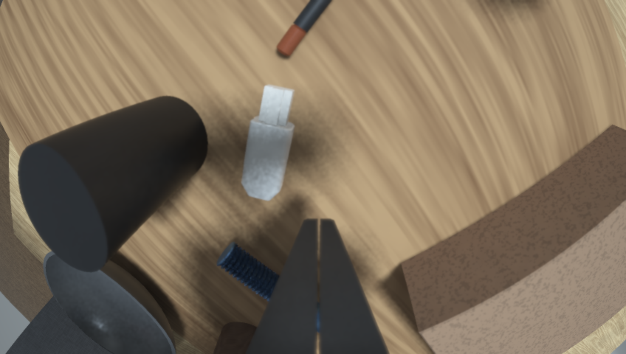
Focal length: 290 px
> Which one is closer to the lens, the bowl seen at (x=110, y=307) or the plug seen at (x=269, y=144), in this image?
That would be the plug.
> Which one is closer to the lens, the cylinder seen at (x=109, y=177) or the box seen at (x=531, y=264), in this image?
That would be the cylinder.
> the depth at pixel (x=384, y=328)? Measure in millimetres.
It's about 178 mm away.
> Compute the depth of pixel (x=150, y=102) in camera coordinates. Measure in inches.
That's 4.2 in.
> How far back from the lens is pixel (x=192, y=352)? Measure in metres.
It's about 0.214 m away.
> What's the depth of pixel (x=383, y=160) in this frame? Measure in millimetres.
It's 131 mm away.
